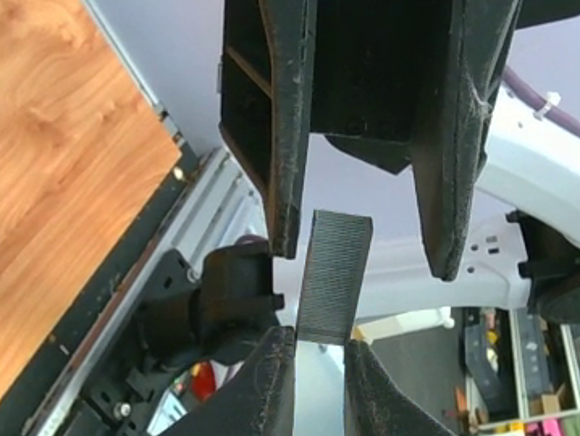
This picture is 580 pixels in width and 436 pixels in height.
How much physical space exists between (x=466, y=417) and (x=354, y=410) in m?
4.62

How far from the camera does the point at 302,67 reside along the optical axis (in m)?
0.14

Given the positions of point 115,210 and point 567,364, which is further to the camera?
point 567,364

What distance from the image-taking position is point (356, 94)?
0.634 ft

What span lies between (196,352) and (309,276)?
0.42 metres

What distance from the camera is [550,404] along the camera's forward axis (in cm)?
423.9

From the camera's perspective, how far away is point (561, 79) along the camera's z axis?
659mm

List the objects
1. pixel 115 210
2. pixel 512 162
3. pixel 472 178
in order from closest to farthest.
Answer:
pixel 472 178
pixel 512 162
pixel 115 210

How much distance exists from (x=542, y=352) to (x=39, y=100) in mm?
4596

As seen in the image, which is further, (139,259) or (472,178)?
(139,259)

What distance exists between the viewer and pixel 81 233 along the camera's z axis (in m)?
0.55

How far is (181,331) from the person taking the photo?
53.6 centimetres

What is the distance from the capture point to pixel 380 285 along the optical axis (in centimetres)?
47.4

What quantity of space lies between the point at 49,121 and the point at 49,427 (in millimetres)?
261

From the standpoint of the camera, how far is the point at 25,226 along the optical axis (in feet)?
1.65

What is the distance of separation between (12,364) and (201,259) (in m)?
0.28

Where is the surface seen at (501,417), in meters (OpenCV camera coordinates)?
(1.537, 1.448, 4.411)

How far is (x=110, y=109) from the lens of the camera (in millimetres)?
646

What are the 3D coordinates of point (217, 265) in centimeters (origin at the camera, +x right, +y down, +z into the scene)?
(-5.9, 3.9, 51.5)

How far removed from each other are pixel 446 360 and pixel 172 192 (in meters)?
4.02

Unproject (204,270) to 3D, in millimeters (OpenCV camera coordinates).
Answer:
(-71, 44, 526)

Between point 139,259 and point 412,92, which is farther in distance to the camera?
point 139,259

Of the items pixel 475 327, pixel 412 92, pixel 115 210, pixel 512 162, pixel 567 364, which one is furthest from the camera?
pixel 475 327
